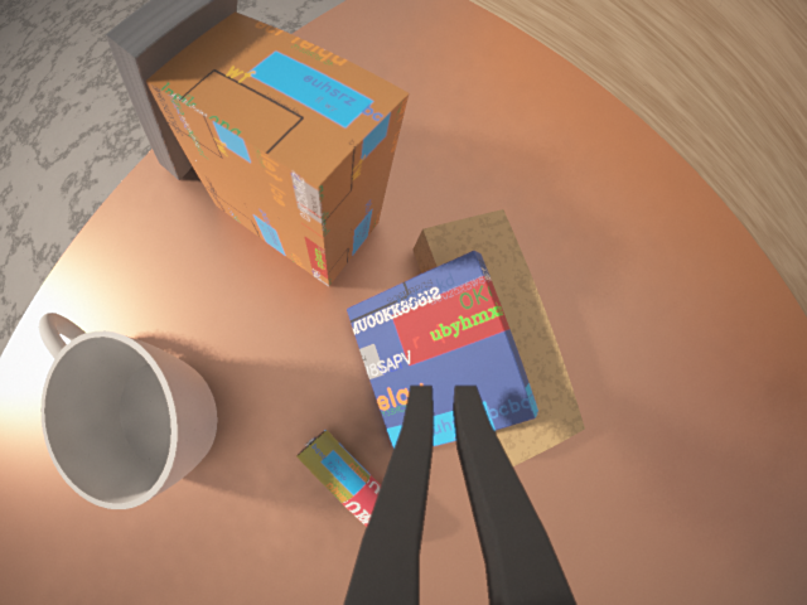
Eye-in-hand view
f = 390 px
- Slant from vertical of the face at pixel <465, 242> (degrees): 90
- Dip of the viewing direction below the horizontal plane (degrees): 74
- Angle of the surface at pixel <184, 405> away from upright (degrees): 1
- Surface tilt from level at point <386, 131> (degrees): 90
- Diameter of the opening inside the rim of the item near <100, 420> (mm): 69
